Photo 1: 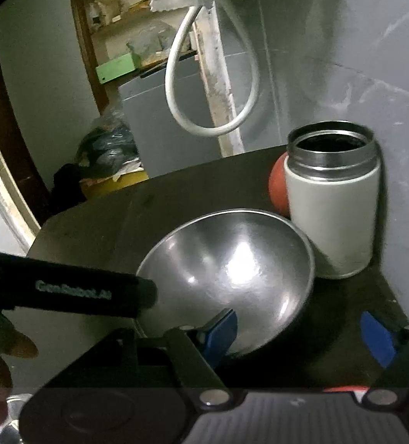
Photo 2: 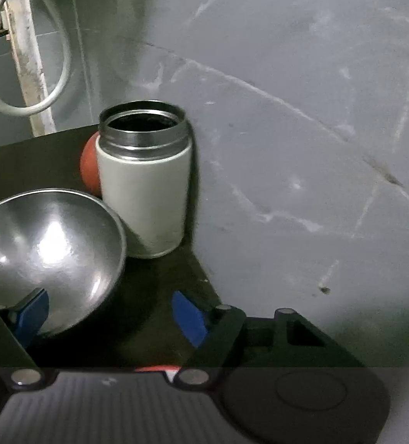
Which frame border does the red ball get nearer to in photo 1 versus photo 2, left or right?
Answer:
right
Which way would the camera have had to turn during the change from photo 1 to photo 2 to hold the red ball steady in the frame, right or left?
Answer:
left
